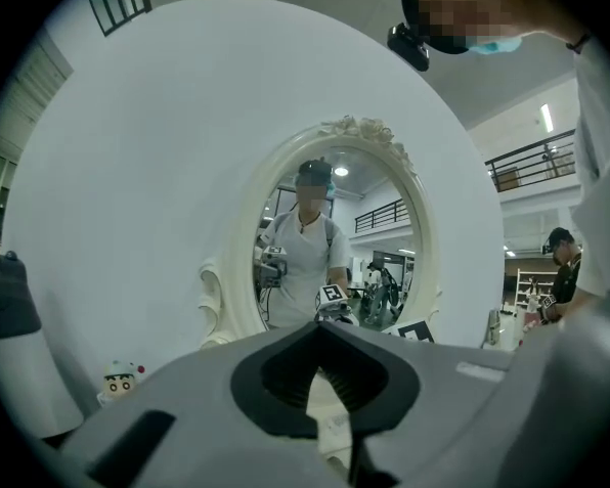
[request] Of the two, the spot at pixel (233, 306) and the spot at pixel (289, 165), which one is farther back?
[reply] the spot at pixel (289, 165)
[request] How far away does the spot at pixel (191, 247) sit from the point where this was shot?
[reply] about 9.8 inches
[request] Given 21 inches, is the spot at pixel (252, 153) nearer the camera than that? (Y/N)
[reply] Y
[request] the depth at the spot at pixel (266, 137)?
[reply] about 11.6 inches
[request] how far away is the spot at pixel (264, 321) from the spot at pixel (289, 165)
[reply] about 12.5 inches
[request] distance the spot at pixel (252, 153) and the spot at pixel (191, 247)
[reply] about 8.5 inches
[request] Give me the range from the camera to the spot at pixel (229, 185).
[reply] about 10.7 inches
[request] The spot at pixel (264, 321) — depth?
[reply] about 11.0 inches
